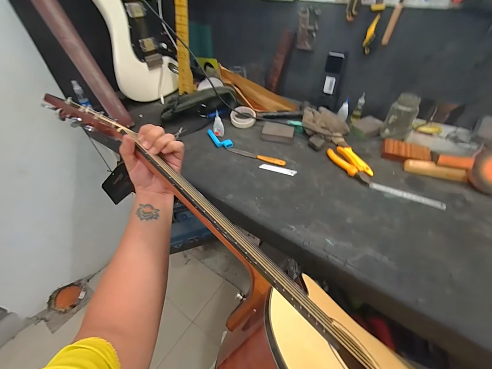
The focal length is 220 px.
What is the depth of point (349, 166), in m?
0.623
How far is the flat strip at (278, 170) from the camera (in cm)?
62.9
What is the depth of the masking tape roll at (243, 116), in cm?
79.7
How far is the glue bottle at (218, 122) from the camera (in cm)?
72.3
